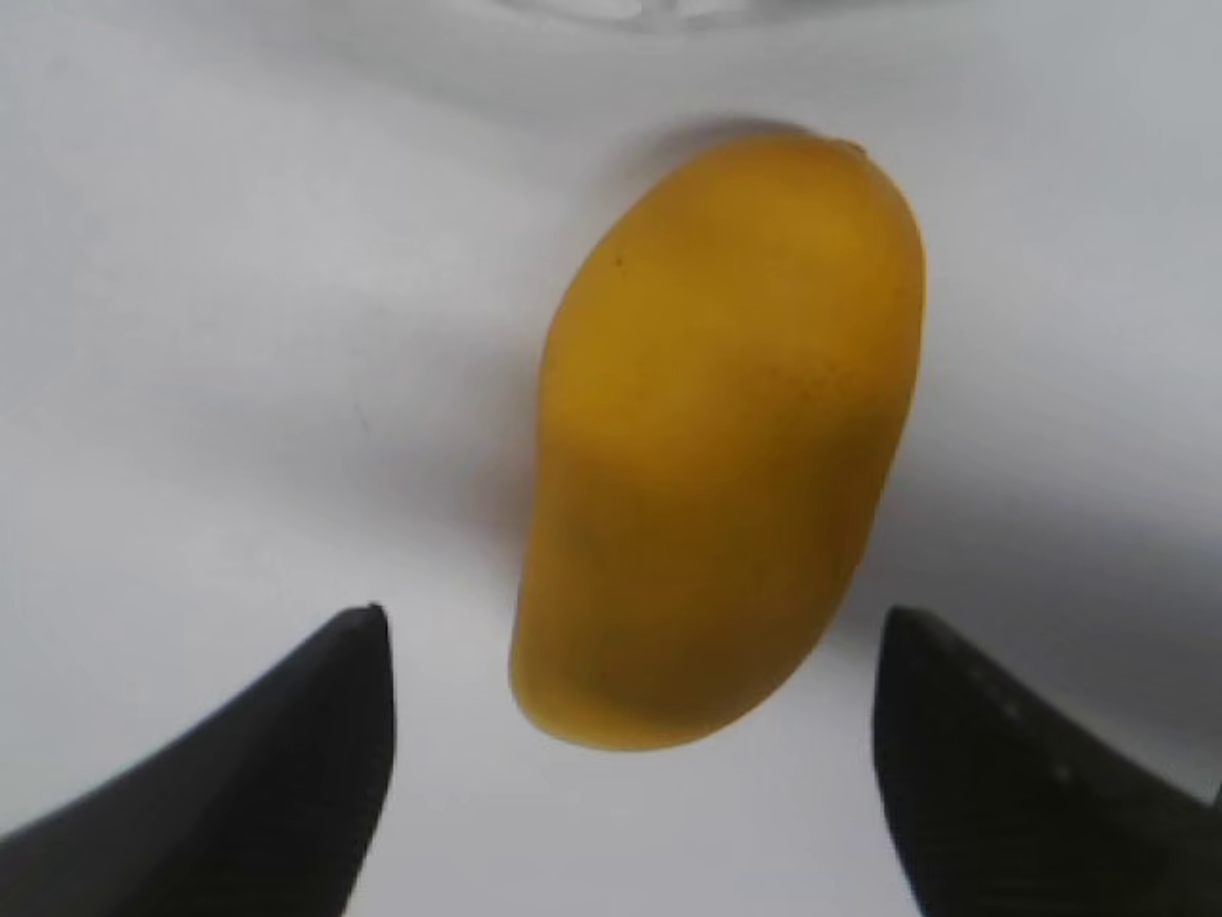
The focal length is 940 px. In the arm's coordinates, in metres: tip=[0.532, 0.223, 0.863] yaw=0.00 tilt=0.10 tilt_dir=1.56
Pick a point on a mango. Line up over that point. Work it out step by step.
Mango: pixel (732, 354)
Spot straight below the gripper: (629, 579)
Gap right in the picture ≈ 0.015 m
Gap up in the picture ≈ 0.038 m
Picture right, in the arm's axes = (cos(yaw), sin(yaw)) = (cos(0.00), sin(0.00)) = (1.000, 0.000)
Picture up, in the arm's axes = (-sin(yaw), cos(yaw)) = (0.000, 1.000)
Move = gap right × picture right + gap up × picture up = 0.015 × (1.000, 0.000) + 0.038 × (0.000, 1.000) = (0.015, 0.038) m
Goal = tip + move = (0.532, 0.223) + (0.015, 0.038) = (0.547, 0.261) m
Length of the move = √(0.015² + 0.038²) = 0.041 m
Lined up to begin with (within 0.02 m)? 0.041 ≥ 0.02, so no
